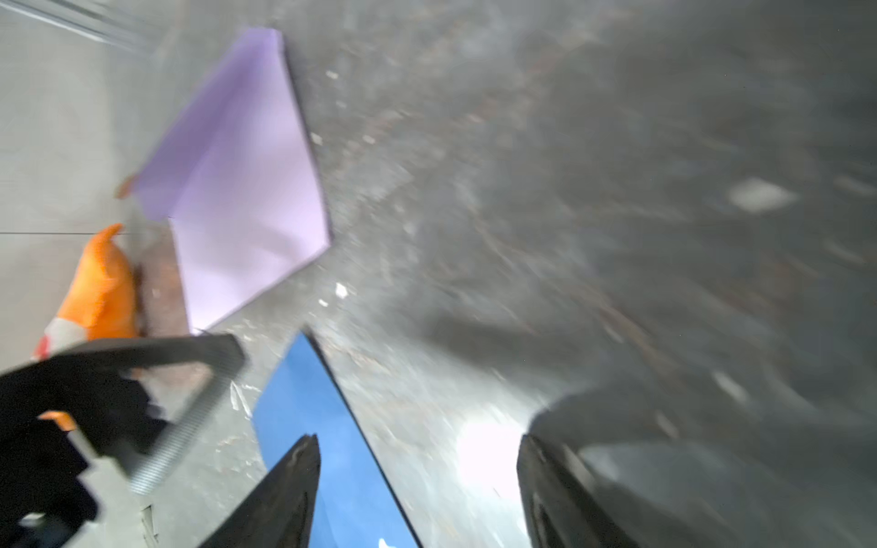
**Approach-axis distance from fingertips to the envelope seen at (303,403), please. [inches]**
2.5 in.

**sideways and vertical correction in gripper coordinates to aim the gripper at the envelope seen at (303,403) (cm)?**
6.9 cm left, 5.1 cm down.

